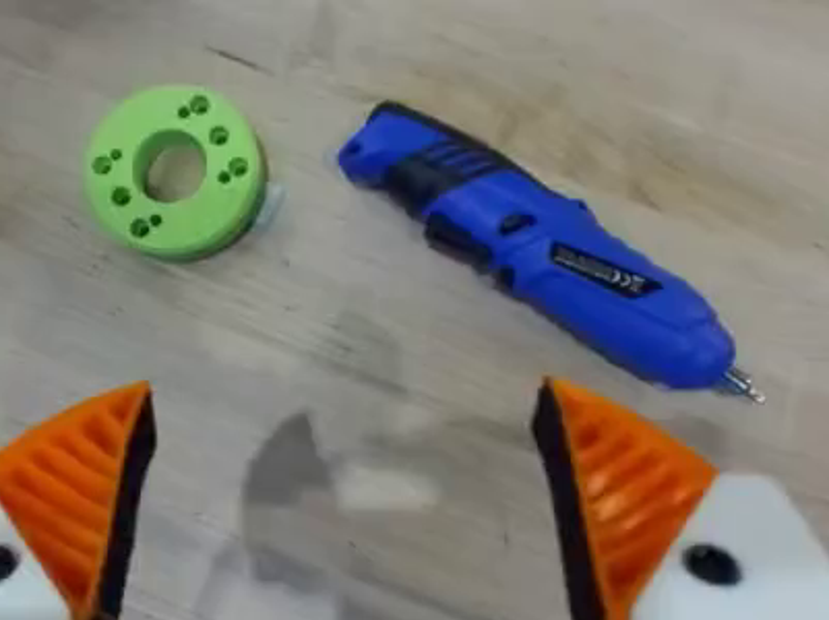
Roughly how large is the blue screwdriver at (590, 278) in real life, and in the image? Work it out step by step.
True size ~ 22.8 cm
Edges: (361, 128), (752, 384)
Size in the image = sqrt((752 - 361)**2 + (384 - 128)**2) = 467 px
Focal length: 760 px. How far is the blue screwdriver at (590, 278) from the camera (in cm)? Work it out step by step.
Depth = focal length * true size / size in the image = 760 * 22.8 / 467 = 37.1 cm
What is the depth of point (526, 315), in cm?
38.2
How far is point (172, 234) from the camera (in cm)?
37.3
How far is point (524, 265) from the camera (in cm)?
34.6
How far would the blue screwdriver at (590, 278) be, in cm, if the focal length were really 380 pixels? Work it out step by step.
Depth = focal length * true size / size in the image = 380 * 22.8 / 467 = 18.6 cm
